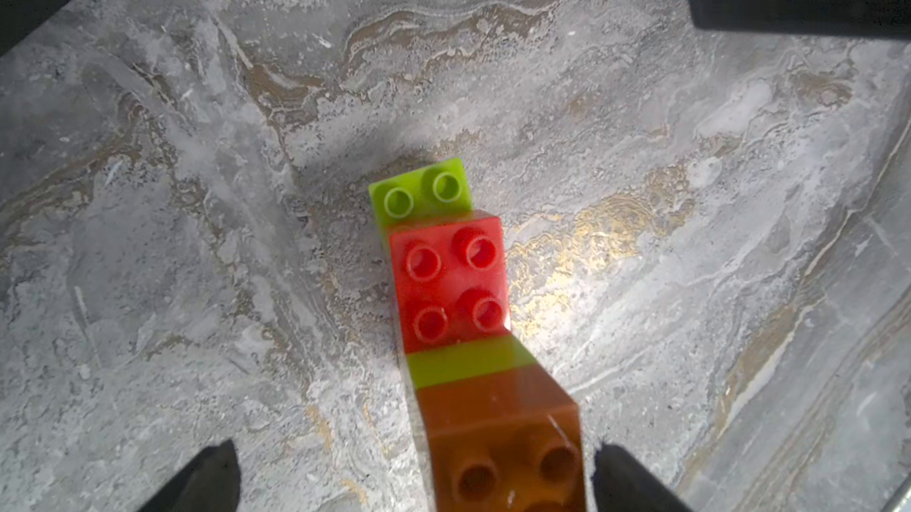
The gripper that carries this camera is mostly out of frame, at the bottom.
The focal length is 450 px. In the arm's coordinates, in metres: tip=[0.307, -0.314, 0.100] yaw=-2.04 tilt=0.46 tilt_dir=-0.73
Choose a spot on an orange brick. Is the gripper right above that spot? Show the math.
Orange brick: pixel (502, 421)
Spot straight below the gripper: (415, 473)
Gap right in the image ≈ 0.016 m
Gap up in the image ≈ 0.015 m
Image right, in the arm's axes = (cos(yaw), sin(yaw)) = (cos(-2.04), sin(-2.04)) = (-0.452, -0.892)
Image up, in the arm's axes = (-sin(yaw), cos(yaw)) = (0.892, -0.452)
Move = gap right · image right + gap up · image up = 0.016 · (-0.452, -0.892) + 0.015 · (0.892, -0.452) = (0.006, -0.021) m
Goal = tip + move = (0.307, -0.314) + (0.006, -0.021) = (0.313, -0.335) m
Length of the move = √(0.006² + (-0.021)²) = 0.022 m
Lined up (within 0.02 m)? 0.022 ≥ 0.02, so no
